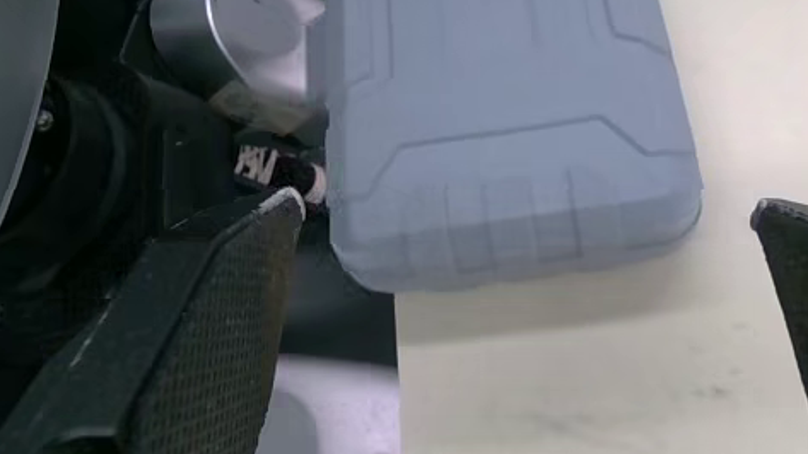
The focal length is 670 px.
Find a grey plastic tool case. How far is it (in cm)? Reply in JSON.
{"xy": [511, 137], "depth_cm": 20.5}
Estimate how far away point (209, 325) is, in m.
0.07
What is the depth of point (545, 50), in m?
0.21
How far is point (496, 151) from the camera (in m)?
0.20
